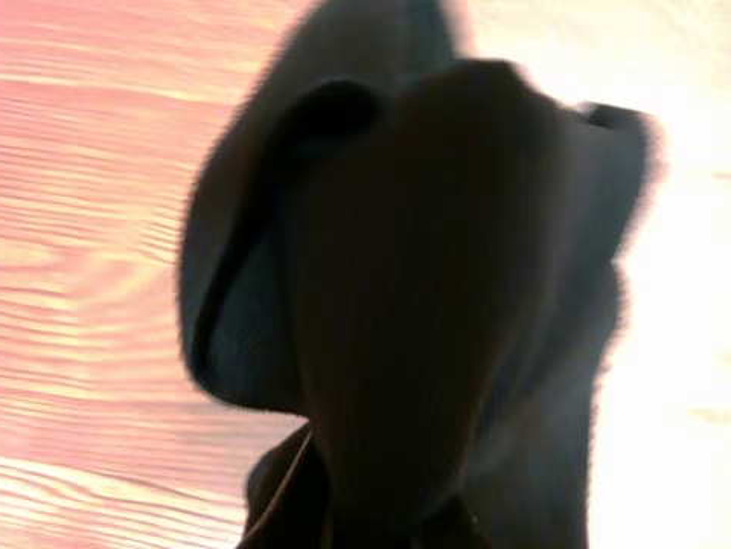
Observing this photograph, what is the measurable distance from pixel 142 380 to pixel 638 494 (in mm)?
273

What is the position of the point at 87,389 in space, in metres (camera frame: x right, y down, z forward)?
(-0.156, 0.065, 0.278)

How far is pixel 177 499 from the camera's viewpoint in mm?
276

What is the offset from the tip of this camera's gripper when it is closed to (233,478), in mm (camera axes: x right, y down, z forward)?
(-73, 78, 178)

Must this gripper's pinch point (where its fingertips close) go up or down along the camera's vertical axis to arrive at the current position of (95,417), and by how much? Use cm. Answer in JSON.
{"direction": "down", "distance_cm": 4.6}

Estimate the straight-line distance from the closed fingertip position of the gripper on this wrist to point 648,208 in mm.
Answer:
219

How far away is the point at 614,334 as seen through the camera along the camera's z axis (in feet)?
0.824

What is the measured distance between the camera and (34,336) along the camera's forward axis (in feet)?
0.918

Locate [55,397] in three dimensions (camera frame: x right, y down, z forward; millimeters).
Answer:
(-175, 69, 280)

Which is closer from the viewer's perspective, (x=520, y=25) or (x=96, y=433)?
(x=520, y=25)

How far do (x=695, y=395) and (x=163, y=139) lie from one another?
0.310 metres

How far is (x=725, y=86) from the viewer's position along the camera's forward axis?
0.792 ft

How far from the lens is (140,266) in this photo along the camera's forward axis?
0.272 m

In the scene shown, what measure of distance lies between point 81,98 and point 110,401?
16.8cm

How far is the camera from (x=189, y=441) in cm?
27.4

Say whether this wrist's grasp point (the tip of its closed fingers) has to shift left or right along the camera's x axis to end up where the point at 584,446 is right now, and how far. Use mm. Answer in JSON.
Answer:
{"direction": "right", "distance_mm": 114}

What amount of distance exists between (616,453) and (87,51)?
1.164ft

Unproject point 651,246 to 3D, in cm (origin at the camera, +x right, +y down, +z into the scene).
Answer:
(14.5, -1.4, 24.8)

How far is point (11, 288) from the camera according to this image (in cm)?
28.0

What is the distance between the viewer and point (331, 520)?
2.60 inches

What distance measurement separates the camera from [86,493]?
281 mm

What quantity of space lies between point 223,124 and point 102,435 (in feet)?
0.609

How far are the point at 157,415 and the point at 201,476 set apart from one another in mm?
42

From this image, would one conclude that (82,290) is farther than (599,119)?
Yes
